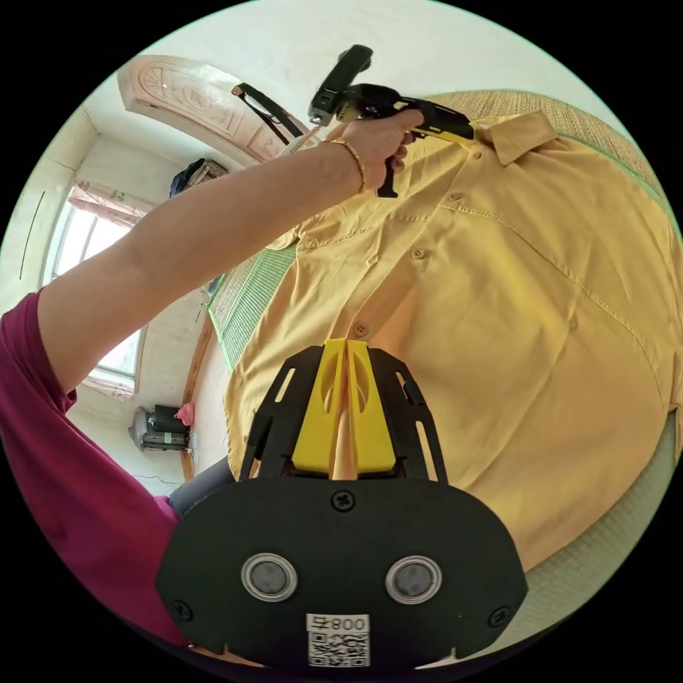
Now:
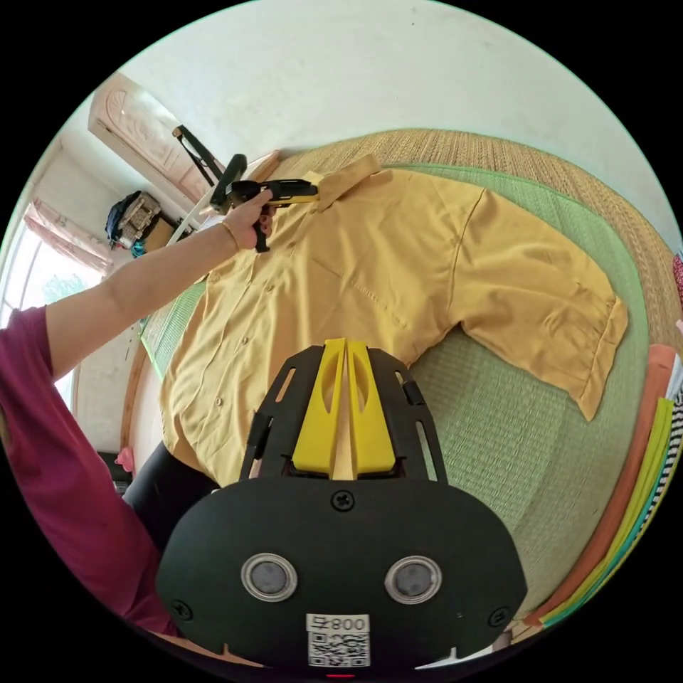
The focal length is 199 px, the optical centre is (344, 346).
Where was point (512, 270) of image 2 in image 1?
out of view
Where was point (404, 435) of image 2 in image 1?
on the gripper
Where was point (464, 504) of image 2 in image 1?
on the gripper
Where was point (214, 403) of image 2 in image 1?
hidden
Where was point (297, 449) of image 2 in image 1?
on the gripper
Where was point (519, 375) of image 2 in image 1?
out of view
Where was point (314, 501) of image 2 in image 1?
on the gripper
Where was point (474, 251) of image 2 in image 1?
out of view
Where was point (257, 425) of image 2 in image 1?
on the gripper
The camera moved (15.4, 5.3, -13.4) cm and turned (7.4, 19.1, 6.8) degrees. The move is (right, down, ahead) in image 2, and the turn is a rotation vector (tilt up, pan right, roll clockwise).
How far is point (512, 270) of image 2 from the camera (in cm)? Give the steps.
Match in image 1: out of view, so can't triangulate
Estimated depth ≈ 19.7 cm
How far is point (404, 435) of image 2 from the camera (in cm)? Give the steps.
Match in image 1: it moves with the camera, so can't triangulate
Estimated depth ≈ 6.7 cm
